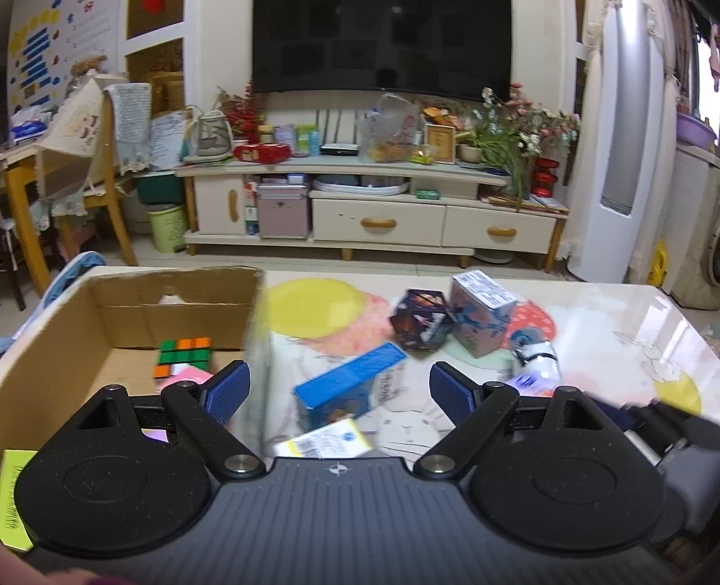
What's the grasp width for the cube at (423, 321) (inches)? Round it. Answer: 3 in wide.
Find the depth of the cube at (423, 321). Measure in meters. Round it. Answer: Looks like 0.32 m.
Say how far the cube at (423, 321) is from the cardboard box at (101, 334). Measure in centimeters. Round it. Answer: Just about 33 cm.
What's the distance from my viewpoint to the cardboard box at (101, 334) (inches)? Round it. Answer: Close to 11 in.
